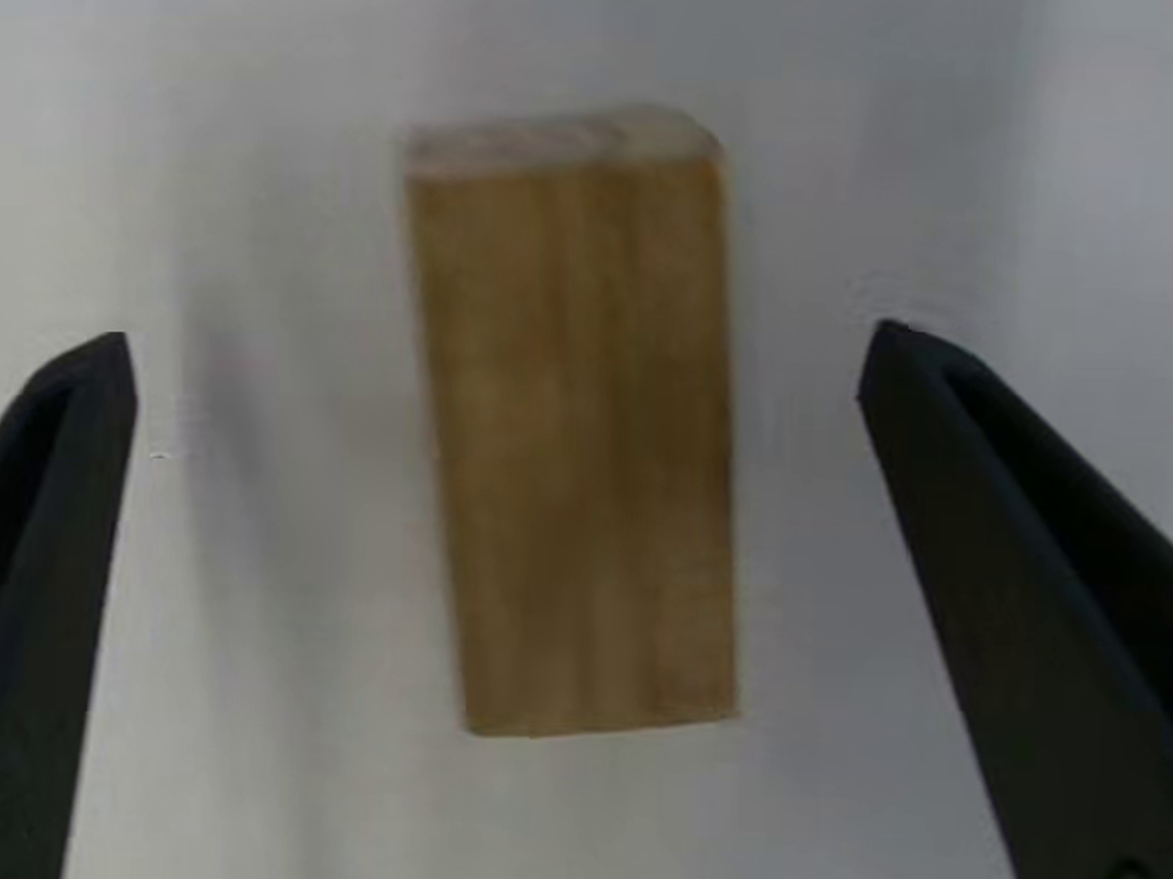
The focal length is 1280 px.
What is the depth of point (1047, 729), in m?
0.09
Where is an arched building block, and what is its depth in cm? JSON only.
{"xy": [569, 419], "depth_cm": 11.1}
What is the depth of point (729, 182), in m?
0.14
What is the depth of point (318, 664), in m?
0.16
